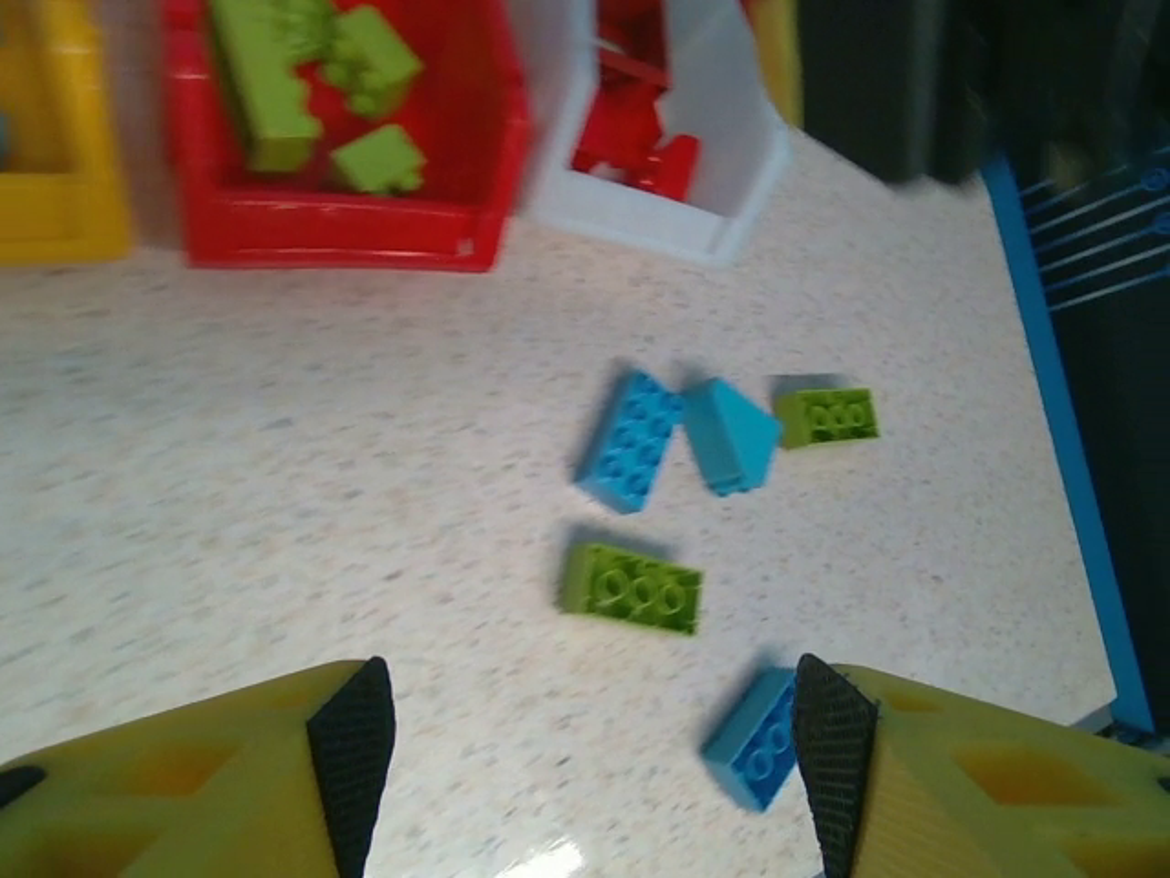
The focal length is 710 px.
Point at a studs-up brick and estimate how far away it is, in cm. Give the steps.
Pixel: (624, 461)
Edges: (605, 501), (659, 385)
Apparent size = √((659 - 605)² + (501 - 385)²) = 128 px
Physical size ≈ 6.3 cm
Distance = focal length · physical size / apparent size = 710 · 6.3 / 128 = 34.9 cm
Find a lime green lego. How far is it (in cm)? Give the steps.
Pixel: (615, 584)
Edges: (627, 620), (639, 554)
Apparent size = √((639 - 627)² + (620 - 554)²) = 67 px
Physical size ≈ 3.0 cm
Distance = focal length · physical size / apparent size = 710 · 3.0 / 67 = 31.8 cm
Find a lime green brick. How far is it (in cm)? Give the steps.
Pixel: (372, 64)
Edges: (338, 87), (397, 35)
Apparent size = √((397 - 338)² + (87 - 35)²) = 79 px
Physical size ≈ 3.4 cm
Distance = focal length · physical size / apparent size = 710 · 3.4 / 79 = 30.6 cm
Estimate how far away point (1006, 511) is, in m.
0.52
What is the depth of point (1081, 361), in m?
0.61
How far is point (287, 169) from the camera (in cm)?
28.6
